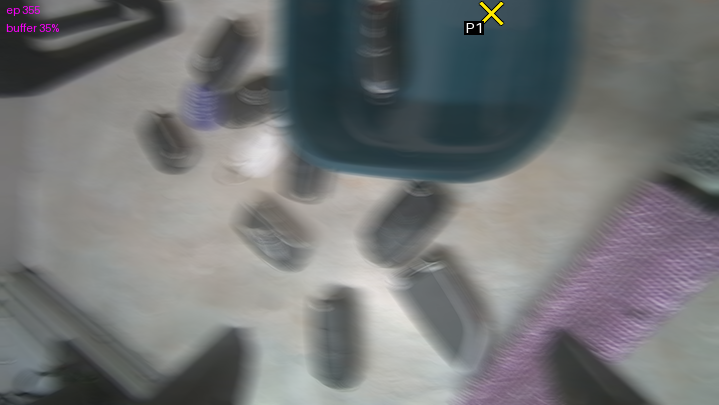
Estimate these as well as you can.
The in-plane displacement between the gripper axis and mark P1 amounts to 0.063 m to the right and 0.076 m up.
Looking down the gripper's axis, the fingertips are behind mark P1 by 0.168 m.
